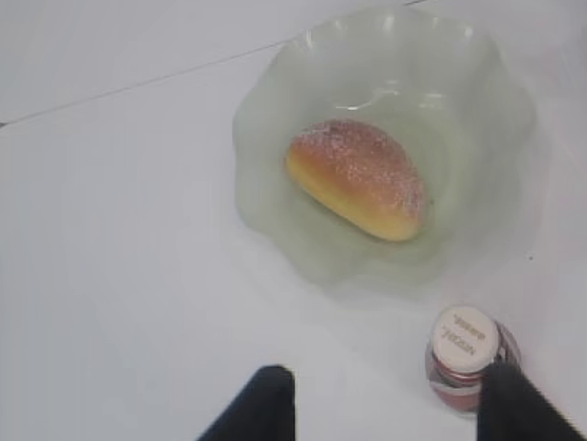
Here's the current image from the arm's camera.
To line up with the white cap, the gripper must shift right.
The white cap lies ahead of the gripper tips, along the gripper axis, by 19.8 centimeters.
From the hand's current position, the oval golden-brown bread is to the left.
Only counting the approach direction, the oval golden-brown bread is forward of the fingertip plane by 37.5 centimeters.
